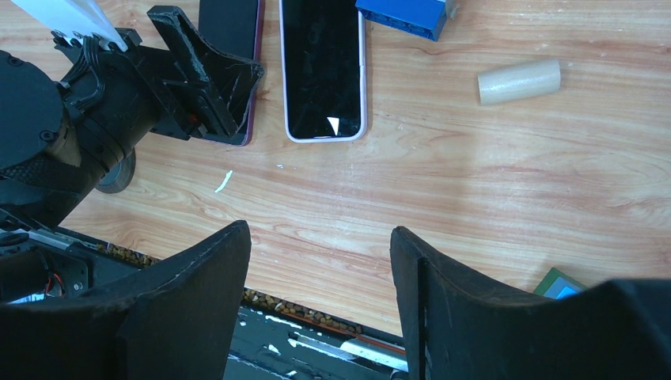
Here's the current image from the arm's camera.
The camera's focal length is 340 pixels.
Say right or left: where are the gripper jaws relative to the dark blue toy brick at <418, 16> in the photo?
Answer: Left
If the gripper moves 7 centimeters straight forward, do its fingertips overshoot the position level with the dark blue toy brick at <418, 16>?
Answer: No
